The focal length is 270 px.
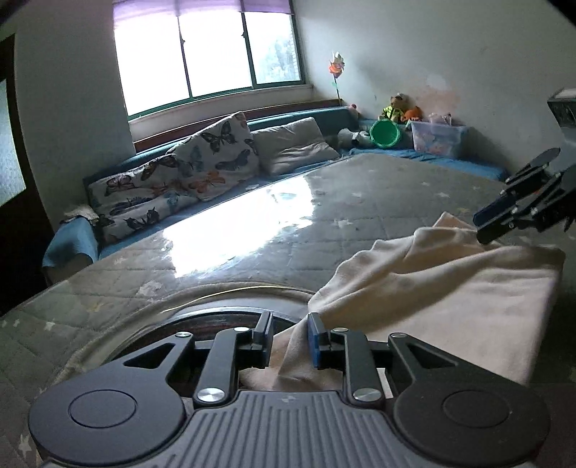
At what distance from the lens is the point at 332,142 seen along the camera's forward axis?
212.2 centimetres

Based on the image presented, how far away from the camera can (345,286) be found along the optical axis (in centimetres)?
20.3

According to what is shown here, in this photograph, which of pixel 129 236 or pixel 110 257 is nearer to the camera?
pixel 110 257

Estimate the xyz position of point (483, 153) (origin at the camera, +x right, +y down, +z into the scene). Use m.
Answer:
(1.465, -0.760, 1.524)

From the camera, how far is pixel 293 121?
2.02 meters

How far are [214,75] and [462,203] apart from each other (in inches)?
108.07

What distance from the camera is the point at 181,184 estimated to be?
152.8 centimetres

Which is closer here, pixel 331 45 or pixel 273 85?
pixel 331 45

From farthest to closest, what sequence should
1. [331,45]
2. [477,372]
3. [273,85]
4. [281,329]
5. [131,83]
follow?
1. [273,85]
2. [331,45]
3. [131,83]
4. [281,329]
5. [477,372]

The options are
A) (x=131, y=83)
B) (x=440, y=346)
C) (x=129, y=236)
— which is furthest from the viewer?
(x=131, y=83)

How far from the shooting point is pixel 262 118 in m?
2.10

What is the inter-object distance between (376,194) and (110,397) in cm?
43.0

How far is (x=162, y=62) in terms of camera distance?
1.86 m

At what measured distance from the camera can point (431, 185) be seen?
421mm

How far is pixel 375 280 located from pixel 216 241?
226 mm

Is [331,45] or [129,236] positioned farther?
[331,45]

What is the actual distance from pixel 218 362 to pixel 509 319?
0.18 meters

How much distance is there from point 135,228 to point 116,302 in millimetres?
1210

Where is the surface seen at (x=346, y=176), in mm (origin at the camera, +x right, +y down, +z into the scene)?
(111, -151, 504)

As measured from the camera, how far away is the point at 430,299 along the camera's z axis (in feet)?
0.59

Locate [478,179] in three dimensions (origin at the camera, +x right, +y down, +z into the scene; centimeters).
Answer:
(38.8, -15.4, 43.6)

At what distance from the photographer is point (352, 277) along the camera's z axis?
21.0 cm

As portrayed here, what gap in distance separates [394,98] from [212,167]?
5.343 feet
